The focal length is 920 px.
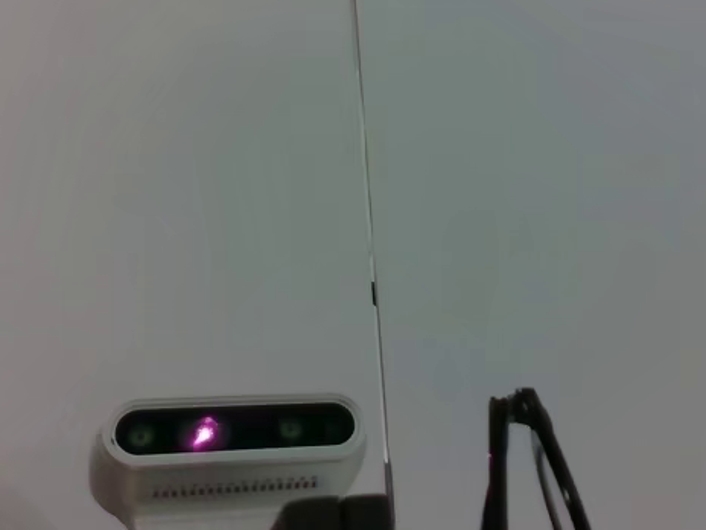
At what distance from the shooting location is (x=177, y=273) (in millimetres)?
790

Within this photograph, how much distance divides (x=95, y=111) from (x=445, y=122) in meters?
0.299

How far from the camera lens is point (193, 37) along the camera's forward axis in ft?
2.604

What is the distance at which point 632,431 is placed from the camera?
81.2 cm

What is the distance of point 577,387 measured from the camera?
31.92 inches

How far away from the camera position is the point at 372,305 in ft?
2.615

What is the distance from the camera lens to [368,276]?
79.9 centimetres

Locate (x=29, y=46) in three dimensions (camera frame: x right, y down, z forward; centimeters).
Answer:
(-27.0, -18.3, 78.5)

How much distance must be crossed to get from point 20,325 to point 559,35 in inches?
20.63

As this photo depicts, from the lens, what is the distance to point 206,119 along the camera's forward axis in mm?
793

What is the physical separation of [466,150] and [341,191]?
11.7 cm

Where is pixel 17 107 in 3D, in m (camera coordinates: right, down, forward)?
(-0.279, -0.132, 0.784)

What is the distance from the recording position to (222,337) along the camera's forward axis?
790mm

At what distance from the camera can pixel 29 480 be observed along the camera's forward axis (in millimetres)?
783

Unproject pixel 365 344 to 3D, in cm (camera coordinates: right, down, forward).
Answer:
(1.1, 6.9, 79.6)

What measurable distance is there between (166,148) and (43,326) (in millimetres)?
178

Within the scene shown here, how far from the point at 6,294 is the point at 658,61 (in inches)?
23.49

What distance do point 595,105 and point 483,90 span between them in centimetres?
10.3
